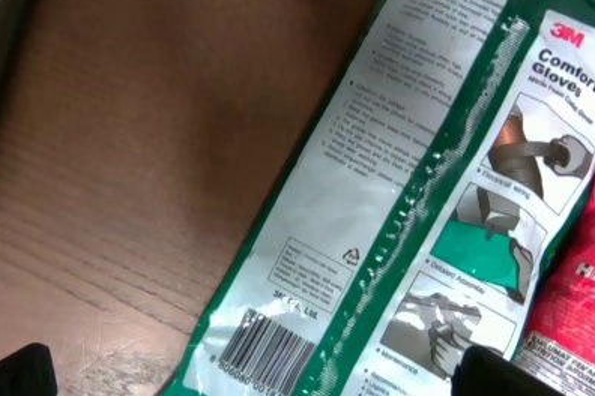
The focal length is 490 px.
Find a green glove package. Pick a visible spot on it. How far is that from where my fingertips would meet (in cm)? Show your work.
Where the fingertips would meet: pixel (245, 373), depth ≈ 9.5 cm
Green glove package: pixel (516, 44), depth ≈ 22.9 cm
Forward = object depth - fingertip depth = 22.9 - 9.5 = 13.4 cm
Right of the fingertips ≈ 12.6 cm
Down from the fingertips ≈ -10.8 cm
Total distance = sqrt(forward^2 + right^2 + down^2) = sqrt(13.4^2 + 12.6^2 + (-10.8)^2) = 21.3 cm
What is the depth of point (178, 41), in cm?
24.2
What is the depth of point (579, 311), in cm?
21.8
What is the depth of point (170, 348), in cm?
23.6
